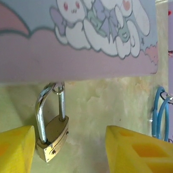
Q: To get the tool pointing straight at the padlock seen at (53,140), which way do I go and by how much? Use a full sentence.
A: To point right at the padlock seen at (53,140), I need to shift 1.2 cm left and 2.6 cm down.
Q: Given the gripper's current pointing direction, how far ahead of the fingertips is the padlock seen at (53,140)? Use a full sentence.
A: Along the tool axis, the padlock seen at (53,140) sits beyond the tool tip by 0.9 cm.
